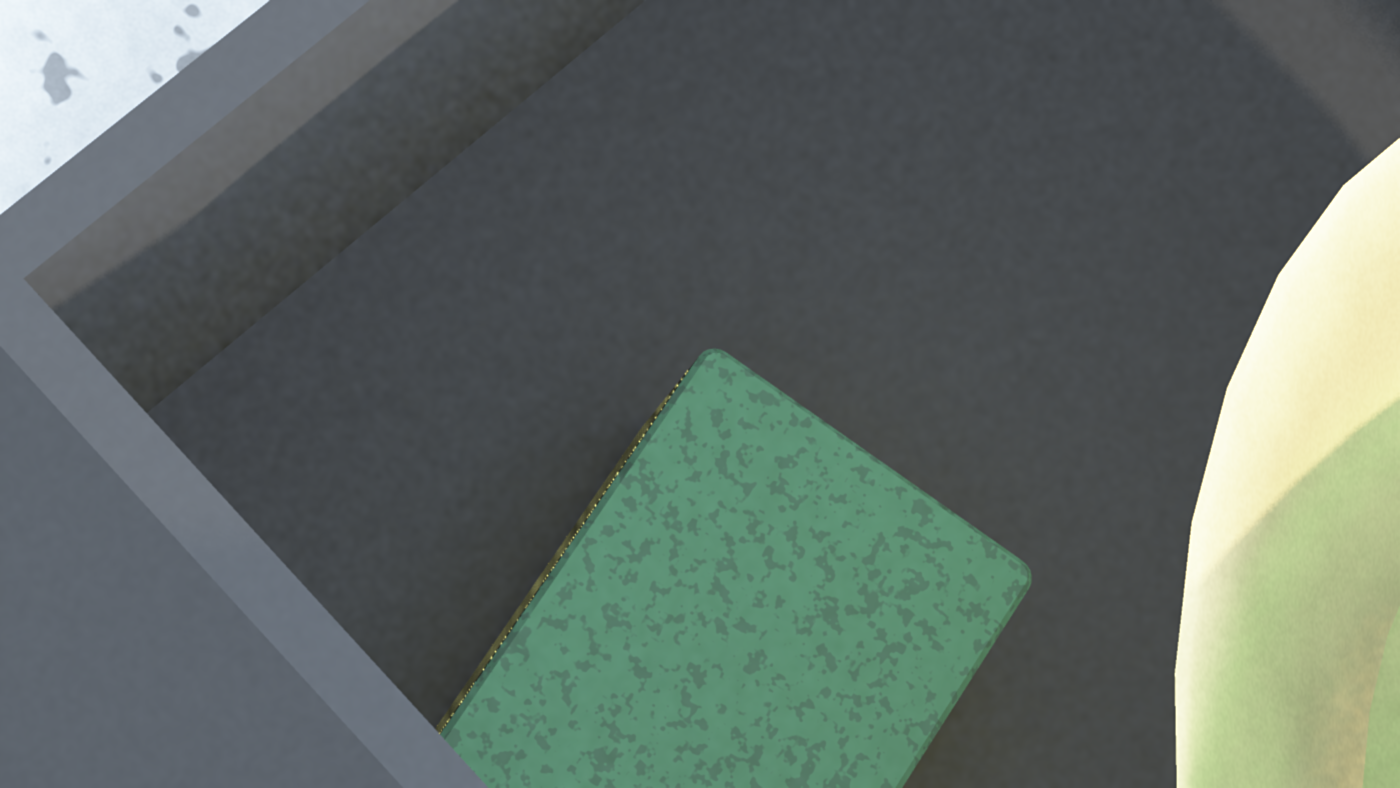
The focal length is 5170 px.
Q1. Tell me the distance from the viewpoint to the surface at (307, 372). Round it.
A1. Its depth is about 82 centimeters.

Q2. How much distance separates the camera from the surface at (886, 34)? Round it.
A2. 87 centimeters or so.

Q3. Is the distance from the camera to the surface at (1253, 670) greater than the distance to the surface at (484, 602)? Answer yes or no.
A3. No.

